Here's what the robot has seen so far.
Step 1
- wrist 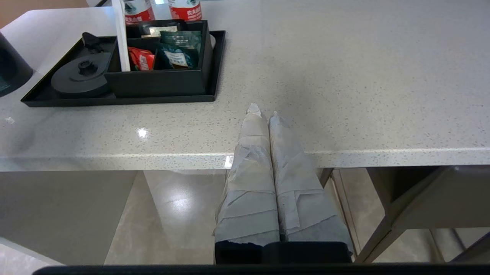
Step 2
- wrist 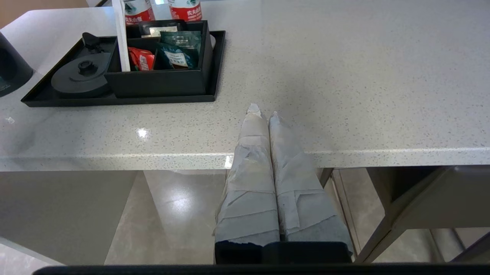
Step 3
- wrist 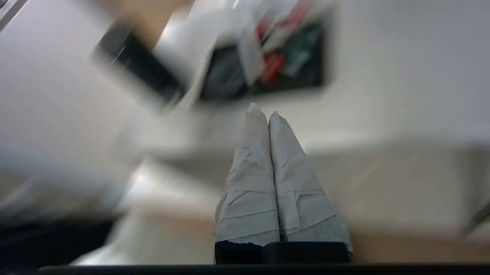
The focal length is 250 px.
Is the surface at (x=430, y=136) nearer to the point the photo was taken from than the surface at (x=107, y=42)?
Yep.
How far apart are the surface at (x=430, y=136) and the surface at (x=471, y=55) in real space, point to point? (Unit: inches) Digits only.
6.4
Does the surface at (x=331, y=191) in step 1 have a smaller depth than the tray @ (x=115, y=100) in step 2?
Nope.
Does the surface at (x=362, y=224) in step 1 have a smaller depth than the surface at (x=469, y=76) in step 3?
Nope.
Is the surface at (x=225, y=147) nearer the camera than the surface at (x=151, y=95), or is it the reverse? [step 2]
surface at (x=225, y=147)
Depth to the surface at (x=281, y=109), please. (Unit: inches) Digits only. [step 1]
16.1
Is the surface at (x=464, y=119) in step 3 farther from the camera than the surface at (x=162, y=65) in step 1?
Nope.
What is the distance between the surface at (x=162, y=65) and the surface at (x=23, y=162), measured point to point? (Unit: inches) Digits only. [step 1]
10.6
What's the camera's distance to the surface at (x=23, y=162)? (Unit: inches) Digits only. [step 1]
14.8
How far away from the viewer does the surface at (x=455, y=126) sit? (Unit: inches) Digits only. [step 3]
14.5
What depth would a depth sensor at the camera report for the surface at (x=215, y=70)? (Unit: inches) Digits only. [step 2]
19.1
